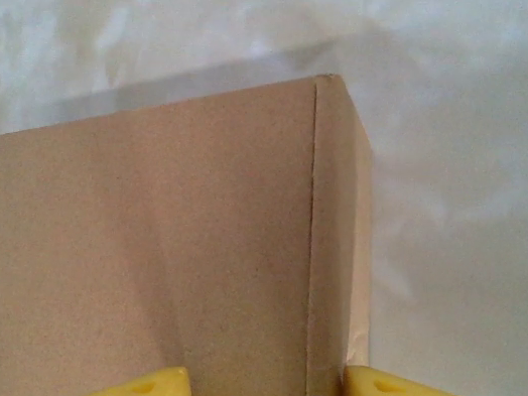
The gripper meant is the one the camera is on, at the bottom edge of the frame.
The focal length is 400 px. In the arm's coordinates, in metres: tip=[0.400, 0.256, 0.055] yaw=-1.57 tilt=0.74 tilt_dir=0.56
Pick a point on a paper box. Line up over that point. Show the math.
Paper box: pixel (140, 254)
Spot straight below the gripper: (263, 387)
Error right in the picture: about -0.032 m
Error up in the picture: about 0.032 m
Picture right, in the arm's axes = (cos(yaw), sin(yaw)) = (cos(-1.57), sin(-1.57)) = (0.001, -1.000)
Picture up, in the arm's axes = (-sin(yaw), cos(yaw)) = (1.000, 0.001)
Move = error right * picture right + error up * picture up = -0.032 * (0.001, -1.000) + 0.032 * (1.000, 0.001) = (0.032, 0.032) m
New position = tip + move = (0.400, 0.256) + (0.032, 0.032) = (0.432, 0.288) m
Length of the move = sqrt(0.032^2 + 0.032^2) = 0.045 m
Lined up already (within 0.02 m)? 0.045 >= 0.02, so no
